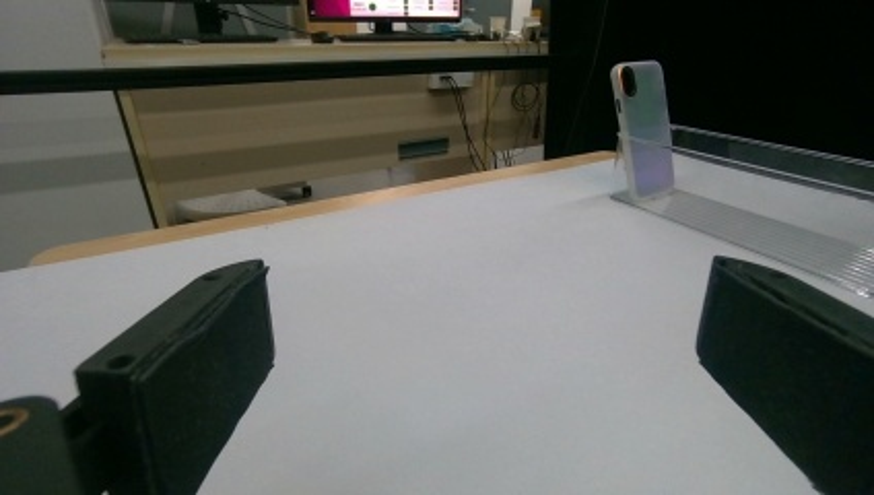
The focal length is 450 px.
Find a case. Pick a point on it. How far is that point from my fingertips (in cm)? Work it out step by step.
Where the fingertips would meet: at (476, 276), depth ≈ 11.4 cm
Case: at (646, 128), depth ≈ 48.0 cm
Forward = object depth - fingertip depth = 48.0 - 11.4 = 36.6 cm
Right of the fingertips ≈ 21.5 cm
Down from the fingertips ≈ -13.5 cm
Distance = sqrt(forward^2 + right^2 + down^2) = sqrt(36.6^2 + 21.5^2 + (-13.5)^2) = 44.5 cm
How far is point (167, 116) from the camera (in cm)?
123.8
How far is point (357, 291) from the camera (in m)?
0.327
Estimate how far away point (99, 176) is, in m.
1.187
